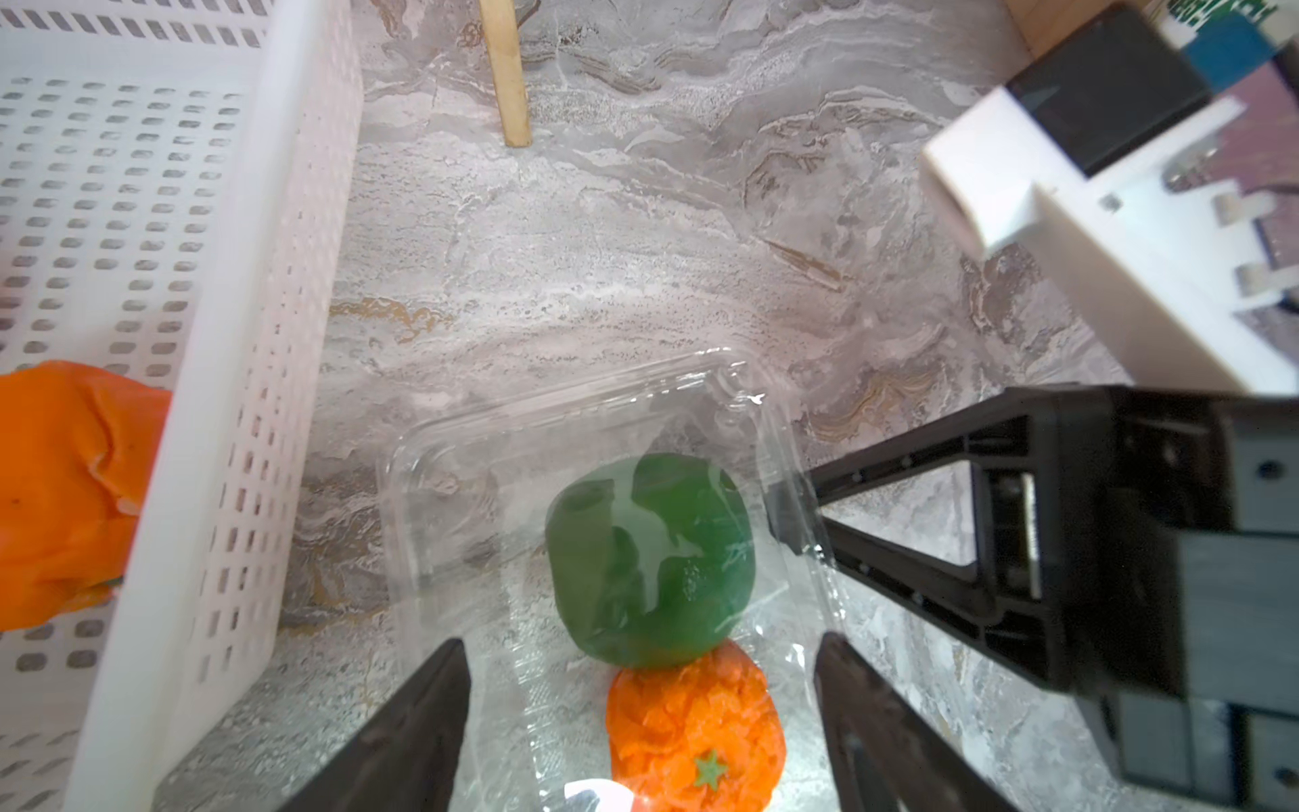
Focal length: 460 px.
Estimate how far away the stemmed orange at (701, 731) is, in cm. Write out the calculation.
Physical size ≈ 5.3 cm
Edge pixels: (609, 743), (780, 721)
Size in the image = √((780 − 609)² + (743 − 721)²) = 172 px
Depth = focal length × physical size ÷ size in the image = 460 × 5.3 ÷ 172 = 14.2 cm
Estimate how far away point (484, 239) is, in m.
0.240
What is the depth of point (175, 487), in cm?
9.6
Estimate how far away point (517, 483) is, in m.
0.208
